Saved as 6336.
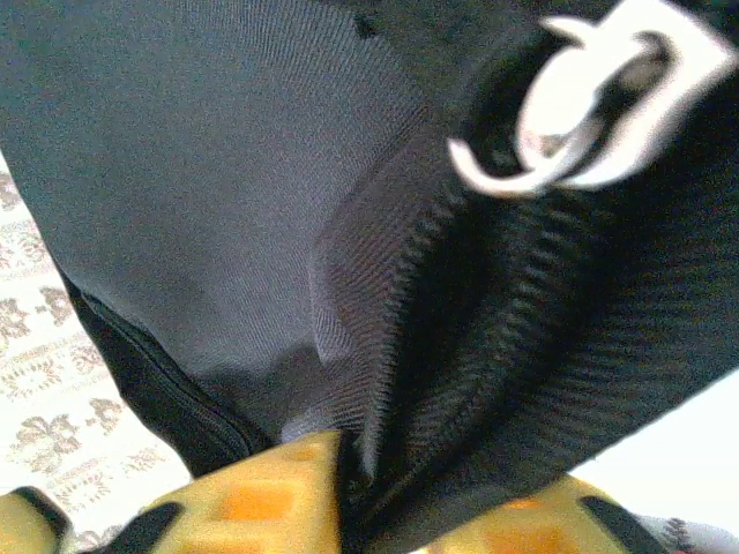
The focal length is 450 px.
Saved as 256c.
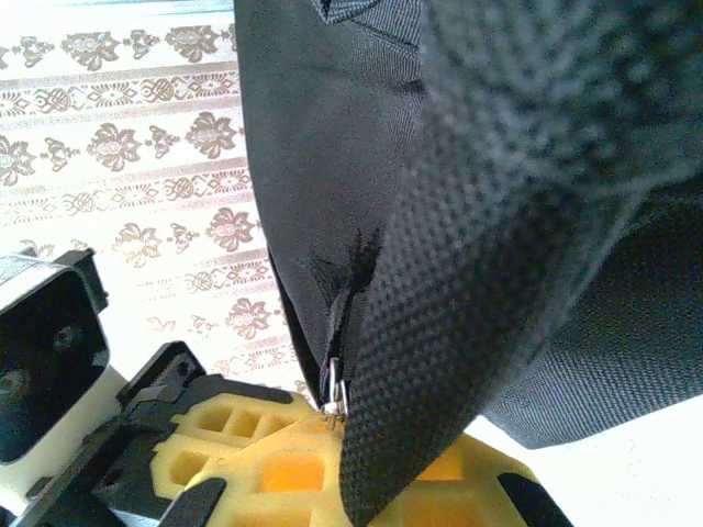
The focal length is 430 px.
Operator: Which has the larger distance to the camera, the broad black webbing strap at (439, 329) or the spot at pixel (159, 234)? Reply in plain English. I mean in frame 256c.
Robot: Measured from the camera, the farther of the broad black webbing strap at (439, 329) and the spot at pixel (159, 234) is the spot at pixel (159, 234).
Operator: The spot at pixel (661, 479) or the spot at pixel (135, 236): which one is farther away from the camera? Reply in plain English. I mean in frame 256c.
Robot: Comparing the spot at pixel (661, 479) with the spot at pixel (135, 236), the object at greater depth is the spot at pixel (135, 236).
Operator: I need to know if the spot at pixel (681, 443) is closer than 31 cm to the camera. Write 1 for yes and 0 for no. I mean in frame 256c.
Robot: 1
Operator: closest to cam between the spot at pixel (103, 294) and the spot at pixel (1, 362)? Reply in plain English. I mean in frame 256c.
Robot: Looking at the spot at pixel (103, 294) and the spot at pixel (1, 362), what sits nearer the lens is the spot at pixel (1, 362).
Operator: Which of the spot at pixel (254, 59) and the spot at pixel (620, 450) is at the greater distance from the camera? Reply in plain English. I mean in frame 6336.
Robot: Measured from the camera, the farther of the spot at pixel (254, 59) and the spot at pixel (620, 450) is the spot at pixel (620, 450).
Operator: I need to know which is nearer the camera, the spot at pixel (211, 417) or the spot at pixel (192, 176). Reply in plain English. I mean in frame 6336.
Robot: In the comparison between the spot at pixel (211, 417) and the spot at pixel (192, 176), the closer to the camera is the spot at pixel (192, 176).
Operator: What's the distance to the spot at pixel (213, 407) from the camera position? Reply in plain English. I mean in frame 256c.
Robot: The spot at pixel (213, 407) sits 14.6 cm from the camera.
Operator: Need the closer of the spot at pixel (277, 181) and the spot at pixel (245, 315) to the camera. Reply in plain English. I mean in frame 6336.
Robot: Of the spot at pixel (245, 315) and the spot at pixel (277, 181), the one nearer the lens is the spot at pixel (277, 181).
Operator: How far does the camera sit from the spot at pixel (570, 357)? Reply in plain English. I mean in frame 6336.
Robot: The spot at pixel (570, 357) is at a depth of 5.6 cm.
